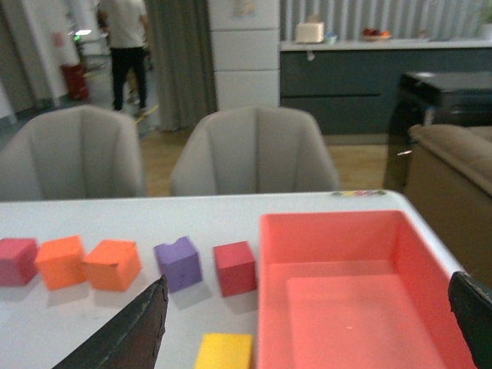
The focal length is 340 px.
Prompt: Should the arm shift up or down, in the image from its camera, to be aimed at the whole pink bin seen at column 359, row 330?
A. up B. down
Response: B

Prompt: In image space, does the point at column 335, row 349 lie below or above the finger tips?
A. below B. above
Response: A

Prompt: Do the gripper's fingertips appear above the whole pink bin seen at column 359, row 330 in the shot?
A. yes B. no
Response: A

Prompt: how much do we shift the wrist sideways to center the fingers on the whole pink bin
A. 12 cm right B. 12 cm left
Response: A

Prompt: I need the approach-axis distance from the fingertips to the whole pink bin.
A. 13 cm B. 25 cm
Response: B

